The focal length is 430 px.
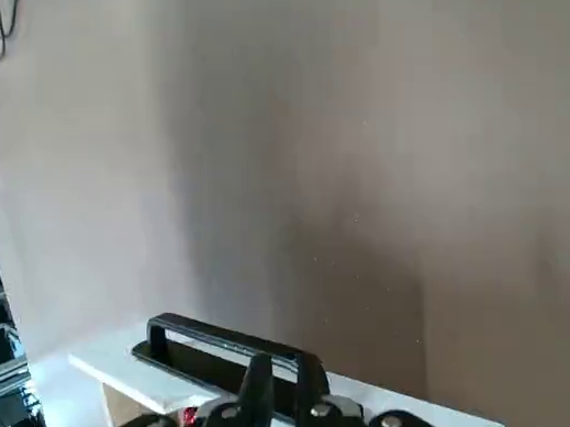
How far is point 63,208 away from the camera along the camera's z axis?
0.774 m

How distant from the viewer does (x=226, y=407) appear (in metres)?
0.111

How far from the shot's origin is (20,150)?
0.844m

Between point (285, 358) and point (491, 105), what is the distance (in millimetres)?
206

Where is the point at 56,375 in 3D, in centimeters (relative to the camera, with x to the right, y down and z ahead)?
(-55.9, 40.0, 106.0)

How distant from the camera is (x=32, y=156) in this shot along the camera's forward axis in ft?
2.654

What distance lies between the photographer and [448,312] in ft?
1.069

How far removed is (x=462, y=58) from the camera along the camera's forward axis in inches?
10.87

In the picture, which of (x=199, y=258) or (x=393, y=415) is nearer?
(x=393, y=415)

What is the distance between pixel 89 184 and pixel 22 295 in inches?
22.63

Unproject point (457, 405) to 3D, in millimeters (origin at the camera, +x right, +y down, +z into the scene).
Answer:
(144, 160, 340)

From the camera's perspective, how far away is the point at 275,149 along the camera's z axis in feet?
1.334

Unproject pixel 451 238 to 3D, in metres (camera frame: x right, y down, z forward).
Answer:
(0.125, 0.019, 0.311)

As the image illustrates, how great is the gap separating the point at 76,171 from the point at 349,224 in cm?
52.2

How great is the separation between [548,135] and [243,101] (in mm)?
269

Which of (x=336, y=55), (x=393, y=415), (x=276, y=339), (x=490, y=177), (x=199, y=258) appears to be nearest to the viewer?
(x=393, y=415)

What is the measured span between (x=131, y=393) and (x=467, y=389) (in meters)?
0.255

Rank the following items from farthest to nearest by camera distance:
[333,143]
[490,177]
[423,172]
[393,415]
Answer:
[333,143]
[423,172]
[490,177]
[393,415]

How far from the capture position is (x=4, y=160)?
91.4 centimetres

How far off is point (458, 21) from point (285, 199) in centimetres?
21.2

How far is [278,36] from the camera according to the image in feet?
1.223

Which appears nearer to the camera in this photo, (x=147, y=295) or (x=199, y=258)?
(x=199, y=258)

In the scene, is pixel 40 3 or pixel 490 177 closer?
pixel 490 177
